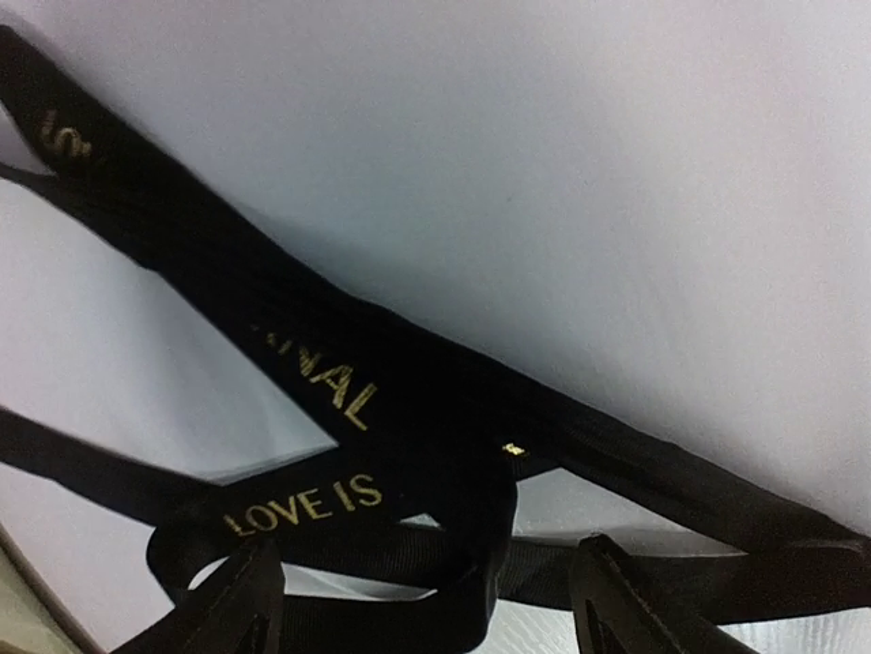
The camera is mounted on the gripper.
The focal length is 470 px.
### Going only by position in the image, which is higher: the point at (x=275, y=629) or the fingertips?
the fingertips

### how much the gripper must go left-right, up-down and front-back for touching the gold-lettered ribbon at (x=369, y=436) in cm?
1.5 cm to the left, 1.8 cm up and 2.3 cm forward

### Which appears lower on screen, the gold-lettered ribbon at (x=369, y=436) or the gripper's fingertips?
the gripper's fingertips

